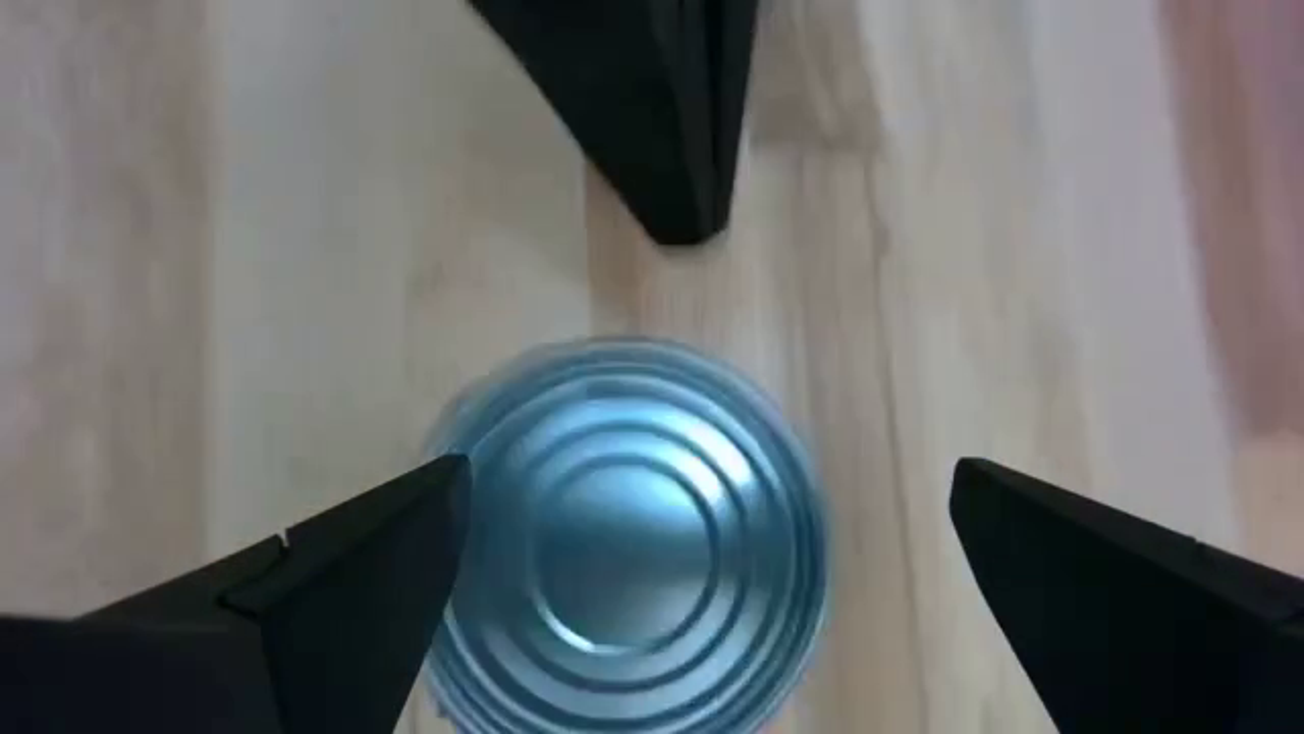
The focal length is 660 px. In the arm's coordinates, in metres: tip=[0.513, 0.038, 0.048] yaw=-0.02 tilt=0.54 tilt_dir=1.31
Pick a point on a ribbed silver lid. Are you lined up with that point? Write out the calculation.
Ribbed silver lid: pixel (622, 539)
Going straight down, the gripper lands at: (692, 483)
Error right in the image ~ -0.014 m
Error up in the image ~ -0.010 m
Image right, in the arm's axes = (cos(yaw), sin(yaw)) = (cos(-0.02), sin(-0.02)) = (1.000, -0.020)
Image up, in the arm's axes = (-sin(yaw), cos(yaw)) = (0.020, 1.000)
Move = error right * image right + error up * image up = -0.014 * (1.000, -0.020) + (-0.010) * (0.020, 1.000) = (-0.014, -0.010) m
New position = tip + move = (0.513, 0.038) + (-0.014, -0.010) = (0.499, 0.028) m
Length of the move = sqrt((-0.014)**2 + (-0.010)**2) = 0.017 m
Lined up (within 0.02 m)? 0.017 < 0.02, so yes
